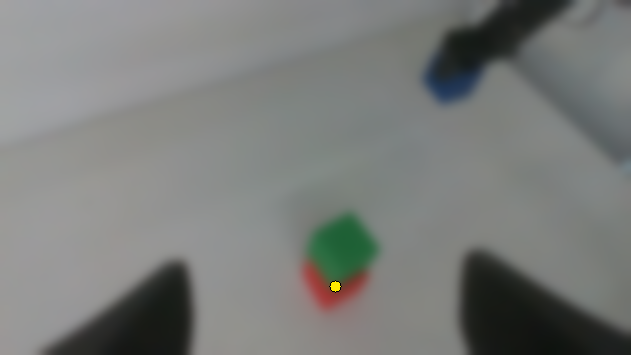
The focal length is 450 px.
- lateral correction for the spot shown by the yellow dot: right
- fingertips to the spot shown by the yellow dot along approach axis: 27.8 cm
